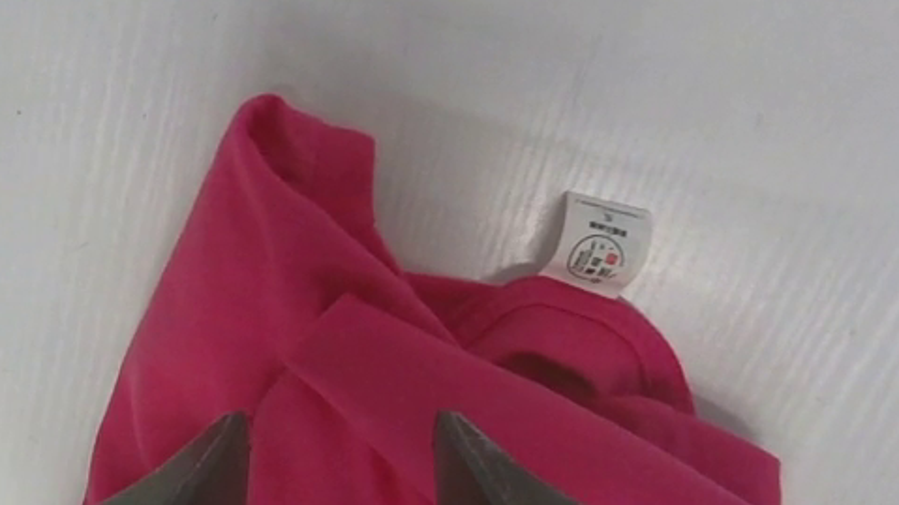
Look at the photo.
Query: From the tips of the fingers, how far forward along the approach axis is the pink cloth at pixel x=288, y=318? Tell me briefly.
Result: Roughly 4.1 centimetres.
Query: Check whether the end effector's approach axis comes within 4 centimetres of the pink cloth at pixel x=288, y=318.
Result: Yep.
